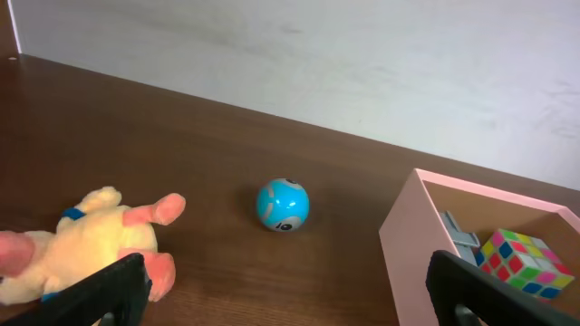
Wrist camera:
Prompt: A curtain drawn sideways across the camera's view hides the plush located at (49,259) sooner than the blue ball located at (283,196). Was it drawn from the left or right?
Response: Left

Prompt: Which side edge of the image does the blue ball located at (283,196) manage to be nearer to than the coloured puzzle cube located at (514,257), left or right?
Response: Left

Prompt: In the camera image, if the gripper moves a little to the left, is it moving toward or away from the plush located at (49,259)?
Response: Toward

Prompt: If a fog effect that thickens with distance were added to this image, which of the plush located at (49,259) or the blue ball located at (283,196) would stay more clearly visible?
Response: The plush

Prompt: If paint floods the photo upward from the bottom, does the plush located at (49,259) stay clear of it longer than the blue ball located at (283,196)?
Response: No

